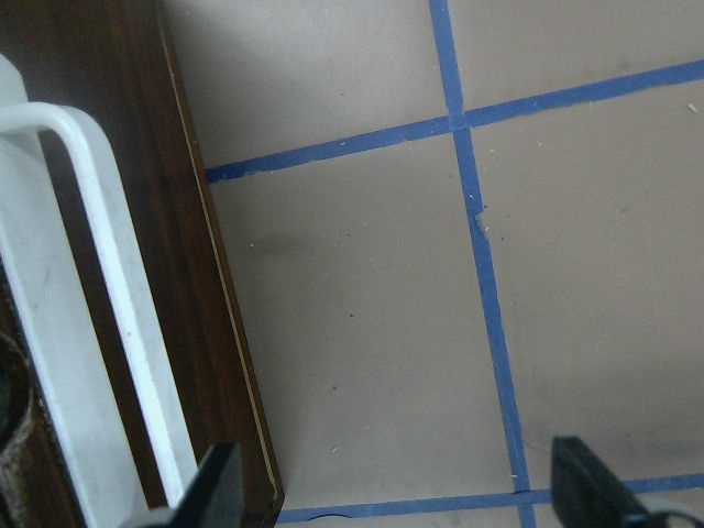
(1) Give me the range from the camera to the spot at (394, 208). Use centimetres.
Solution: 30.9 cm
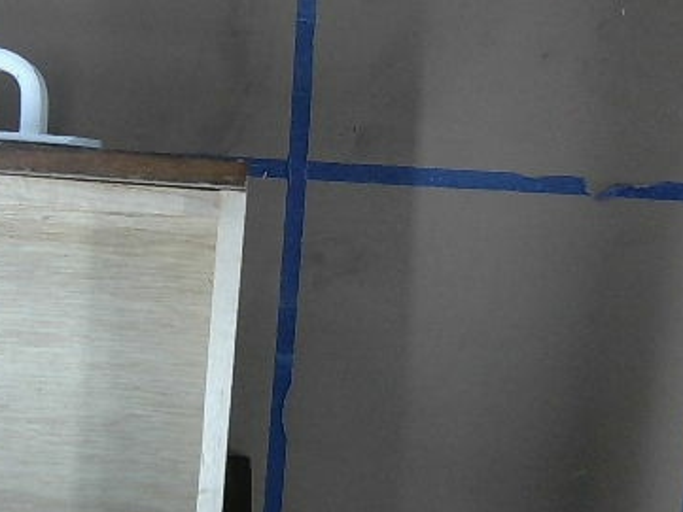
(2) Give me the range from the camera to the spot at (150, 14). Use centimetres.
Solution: 43.3 cm
